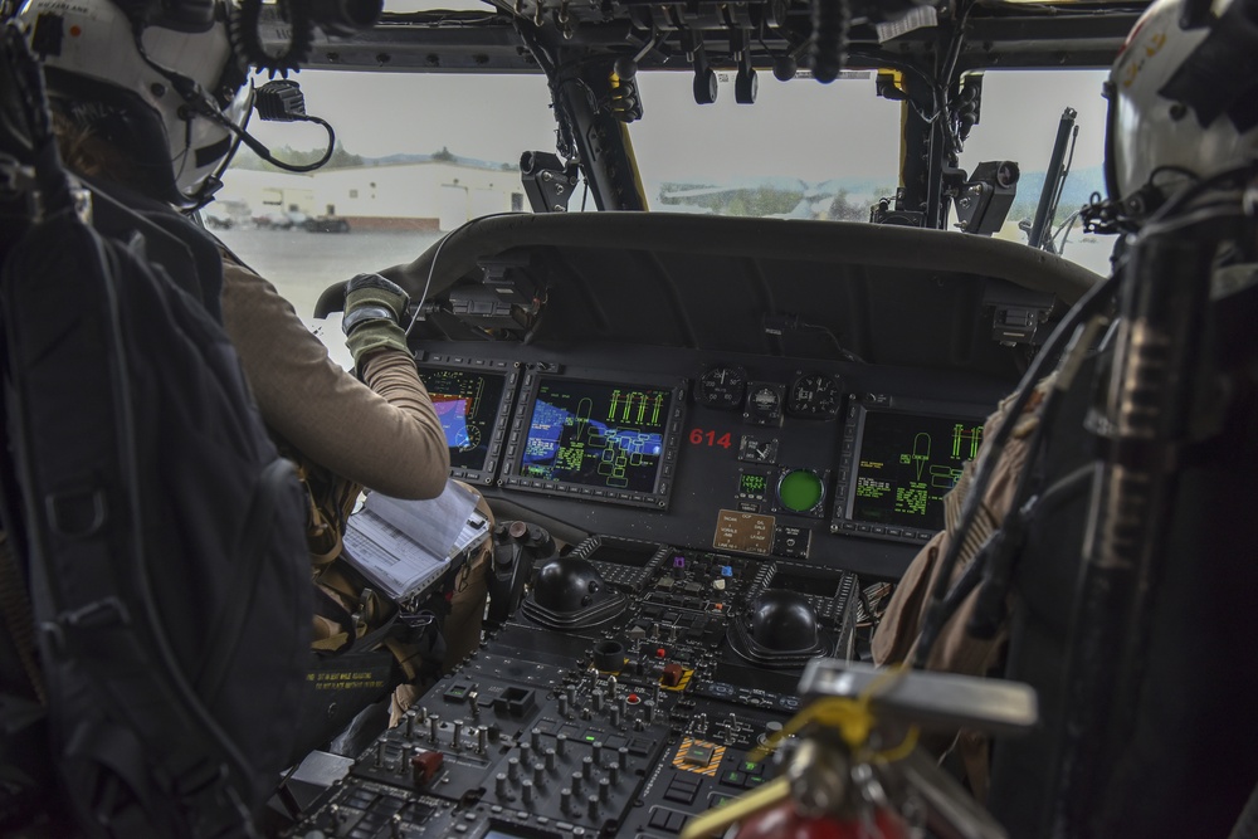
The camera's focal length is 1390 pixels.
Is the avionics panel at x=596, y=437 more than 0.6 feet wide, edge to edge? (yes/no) yes
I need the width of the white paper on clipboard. 0.4 feet
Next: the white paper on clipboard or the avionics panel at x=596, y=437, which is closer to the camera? the white paper on clipboard
